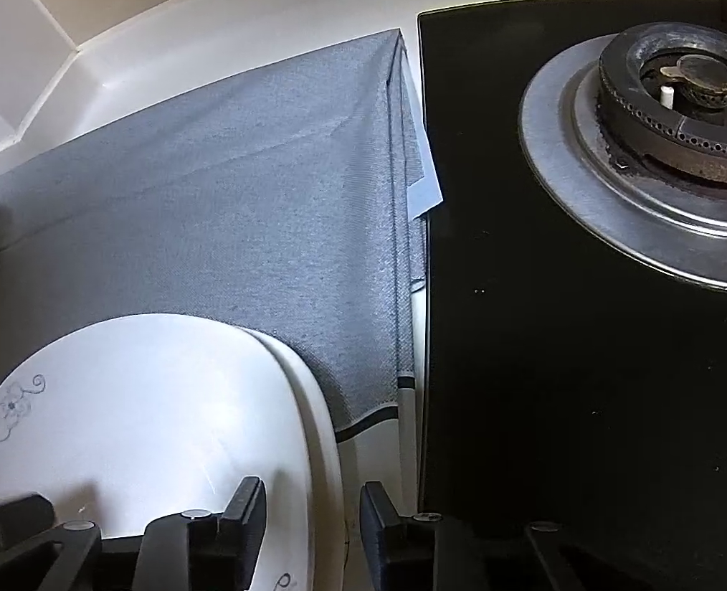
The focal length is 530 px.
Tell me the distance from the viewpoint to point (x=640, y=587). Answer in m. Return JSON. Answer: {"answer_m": 0.064}
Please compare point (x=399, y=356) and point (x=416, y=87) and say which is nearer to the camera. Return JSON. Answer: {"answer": "point (x=399, y=356)"}
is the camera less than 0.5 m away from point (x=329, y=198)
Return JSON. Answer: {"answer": true}
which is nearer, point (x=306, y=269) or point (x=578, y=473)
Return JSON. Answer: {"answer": "point (x=578, y=473)"}
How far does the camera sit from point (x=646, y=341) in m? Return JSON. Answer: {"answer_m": 0.193}
